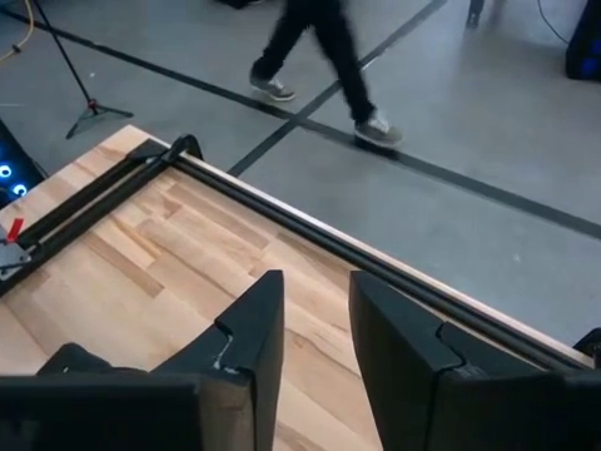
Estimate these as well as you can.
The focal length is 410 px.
Of pixel 403,395 and pixel 20,84, which has the smaller depth?
[A] pixel 403,395
[B] pixel 20,84
A
What's the distance between pixel 258,409 and pixel 108,150?
[A] 145.5 centimetres
[B] 85.7 centimetres
B
I want the one farther from the camera, pixel 408,138 or pixel 487,43.
[A] pixel 487,43
[B] pixel 408,138
A
Is distance camera to pixel 108,150 smaller than 200 centimetres?
[A] Yes
[B] No
A
I'd like the distance from the camera to pixel 430,333.
[A] 3.4 centimetres
[B] 15.0 centimetres
[C] 7.1 centimetres
C
